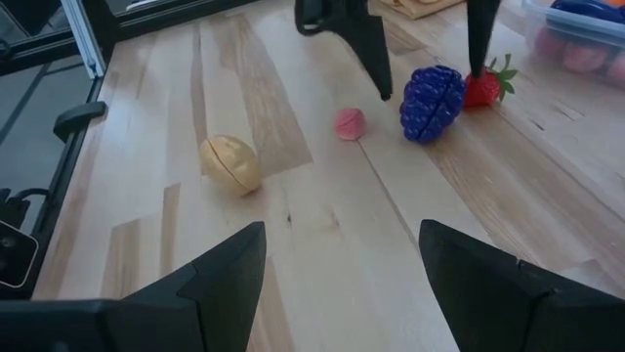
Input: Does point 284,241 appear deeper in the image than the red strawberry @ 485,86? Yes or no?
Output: No
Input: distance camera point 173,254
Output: 23.6 centimeters
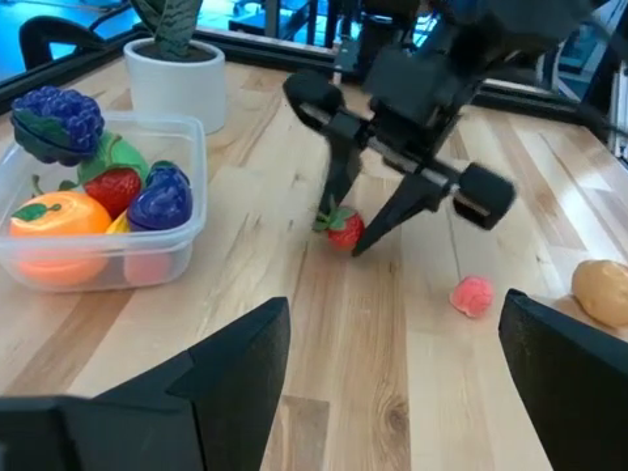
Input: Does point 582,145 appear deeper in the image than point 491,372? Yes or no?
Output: Yes
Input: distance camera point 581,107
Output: 63.7 centimeters
